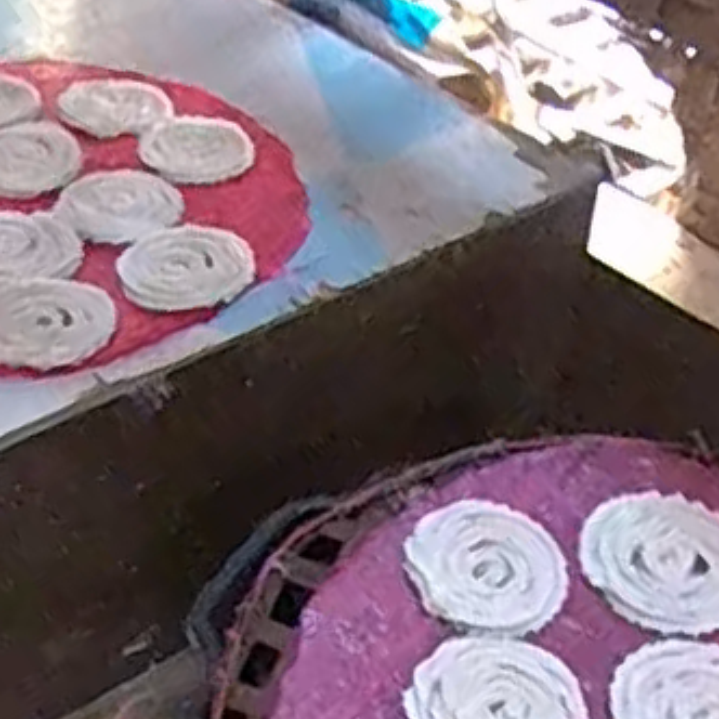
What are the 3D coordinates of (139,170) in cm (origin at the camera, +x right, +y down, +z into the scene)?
(-14.5, -12.4, 80.6)

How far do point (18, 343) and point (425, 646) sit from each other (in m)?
0.28

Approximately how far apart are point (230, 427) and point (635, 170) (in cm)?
56.4

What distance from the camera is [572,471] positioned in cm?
64.9

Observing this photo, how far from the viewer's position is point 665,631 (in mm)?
572

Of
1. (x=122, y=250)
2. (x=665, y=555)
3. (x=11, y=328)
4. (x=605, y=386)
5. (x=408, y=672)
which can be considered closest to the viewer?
(x=408, y=672)

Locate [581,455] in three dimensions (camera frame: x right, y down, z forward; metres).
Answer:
(0.118, 0.052, 0.655)

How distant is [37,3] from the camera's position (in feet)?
3.46

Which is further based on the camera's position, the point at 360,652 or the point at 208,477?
the point at 208,477

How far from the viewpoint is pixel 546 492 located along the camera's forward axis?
0.64 m

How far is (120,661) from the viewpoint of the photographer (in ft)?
2.54

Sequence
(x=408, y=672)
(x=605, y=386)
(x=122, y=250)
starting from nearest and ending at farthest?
1. (x=408, y=672)
2. (x=122, y=250)
3. (x=605, y=386)

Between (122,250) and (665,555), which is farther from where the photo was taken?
(122,250)

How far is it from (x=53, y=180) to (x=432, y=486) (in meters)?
0.34

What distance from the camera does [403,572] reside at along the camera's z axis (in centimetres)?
58.0

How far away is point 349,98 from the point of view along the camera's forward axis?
0.93 m

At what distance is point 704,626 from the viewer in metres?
0.57

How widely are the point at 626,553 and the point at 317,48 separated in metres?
0.54

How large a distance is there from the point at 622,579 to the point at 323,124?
1.468 ft

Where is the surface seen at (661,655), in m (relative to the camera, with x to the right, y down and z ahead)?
(0.137, 0.135, 0.557)

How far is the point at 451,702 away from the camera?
0.53 meters

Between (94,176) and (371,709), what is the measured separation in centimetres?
43.0
